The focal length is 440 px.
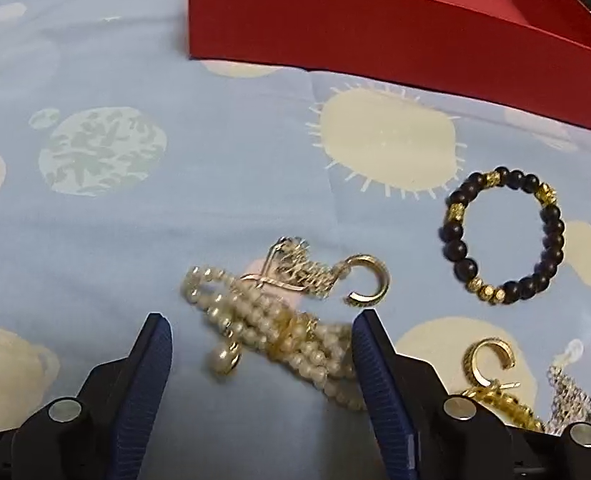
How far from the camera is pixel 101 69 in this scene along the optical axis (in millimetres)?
183

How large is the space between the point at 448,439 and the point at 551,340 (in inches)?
3.65

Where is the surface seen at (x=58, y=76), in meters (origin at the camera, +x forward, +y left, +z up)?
(0.178, 0.111, 0.077)

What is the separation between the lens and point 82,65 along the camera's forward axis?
18.4 centimetres

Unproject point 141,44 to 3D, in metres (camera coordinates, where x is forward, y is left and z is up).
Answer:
(0.196, 0.076, 0.097)

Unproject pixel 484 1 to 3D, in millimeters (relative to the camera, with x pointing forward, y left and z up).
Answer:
(292, -154, 186)

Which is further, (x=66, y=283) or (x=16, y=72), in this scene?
(x=16, y=72)

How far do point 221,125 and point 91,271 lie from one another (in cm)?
7.8

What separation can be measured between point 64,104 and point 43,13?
98mm

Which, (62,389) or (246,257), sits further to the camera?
(246,257)

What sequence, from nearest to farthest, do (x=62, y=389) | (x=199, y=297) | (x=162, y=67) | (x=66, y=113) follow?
1. (x=62, y=389)
2. (x=199, y=297)
3. (x=66, y=113)
4. (x=162, y=67)

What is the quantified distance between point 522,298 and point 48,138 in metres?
0.194

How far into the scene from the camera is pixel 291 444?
11.2 centimetres

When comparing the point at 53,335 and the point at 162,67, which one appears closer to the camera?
the point at 53,335

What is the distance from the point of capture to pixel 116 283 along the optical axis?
129mm

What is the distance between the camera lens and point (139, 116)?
0.556 ft

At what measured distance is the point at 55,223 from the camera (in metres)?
0.137

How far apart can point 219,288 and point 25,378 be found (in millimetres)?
66

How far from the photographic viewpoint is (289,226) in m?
0.150

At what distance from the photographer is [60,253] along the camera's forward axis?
131 millimetres

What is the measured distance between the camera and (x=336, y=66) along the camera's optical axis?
0.642 ft

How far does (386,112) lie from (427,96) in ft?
0.101

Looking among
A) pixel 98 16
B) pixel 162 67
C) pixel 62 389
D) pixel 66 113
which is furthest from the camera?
pixel 98 16
